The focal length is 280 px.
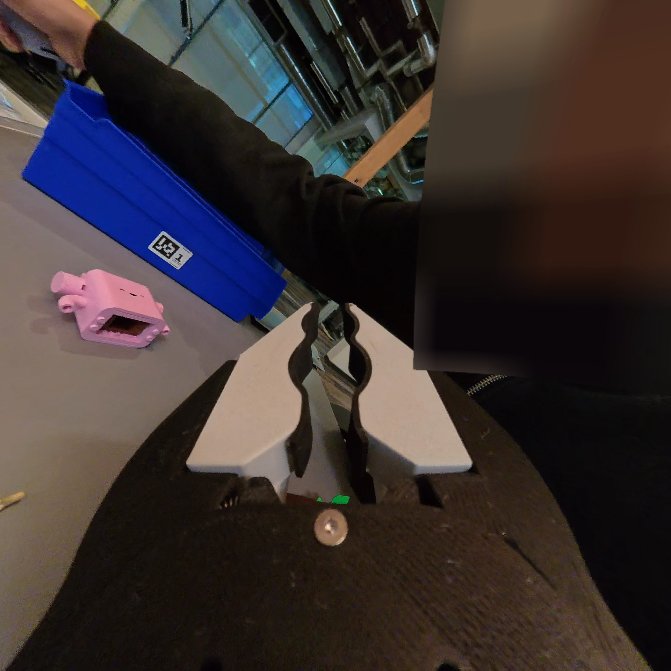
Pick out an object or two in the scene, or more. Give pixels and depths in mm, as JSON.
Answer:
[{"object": "black sleeve", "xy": [254, 163], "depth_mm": 326}, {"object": "grey table", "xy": [91, 417], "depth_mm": 167}, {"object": "blue bin", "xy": [145, 203], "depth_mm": 312}]

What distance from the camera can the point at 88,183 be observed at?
290mm

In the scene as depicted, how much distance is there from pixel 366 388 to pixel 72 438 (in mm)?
170

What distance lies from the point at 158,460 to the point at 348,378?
12.586 ft

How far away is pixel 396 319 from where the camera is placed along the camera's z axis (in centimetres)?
36.8

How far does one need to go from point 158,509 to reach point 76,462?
13.7 cm

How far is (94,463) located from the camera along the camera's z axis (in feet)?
0.497

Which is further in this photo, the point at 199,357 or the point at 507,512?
the point at 199,357

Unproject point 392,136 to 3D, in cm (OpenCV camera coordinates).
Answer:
(53.1, -185.3, 261.7)

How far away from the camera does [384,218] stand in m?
0.335

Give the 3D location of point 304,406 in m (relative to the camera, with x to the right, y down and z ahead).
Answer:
(-0.009, 0.020, 0.079)

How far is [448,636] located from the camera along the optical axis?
39 millimetres

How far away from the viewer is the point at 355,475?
1.241 feet

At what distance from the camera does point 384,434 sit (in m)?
0.071

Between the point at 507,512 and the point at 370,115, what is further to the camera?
the point at 370,115

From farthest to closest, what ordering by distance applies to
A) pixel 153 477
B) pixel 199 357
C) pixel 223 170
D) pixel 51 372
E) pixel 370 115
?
pixel 370 115, pixel 223 170, pixel 199 357, pixel 51 372, pixel 153 477

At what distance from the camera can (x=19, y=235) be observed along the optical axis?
223mm
